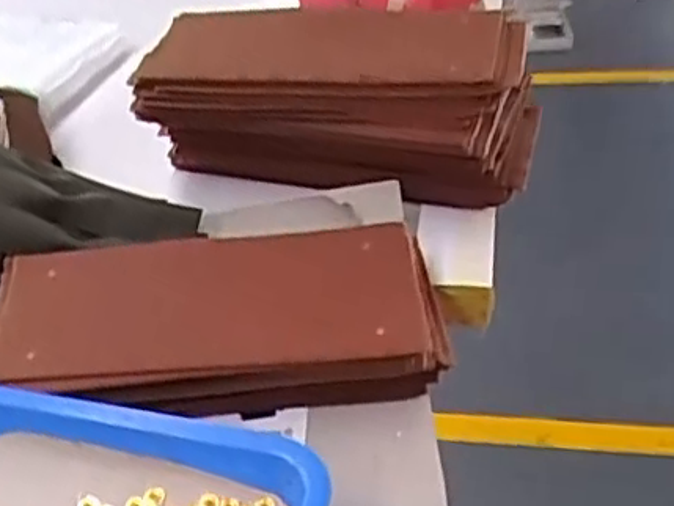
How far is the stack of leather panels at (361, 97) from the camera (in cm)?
67.9
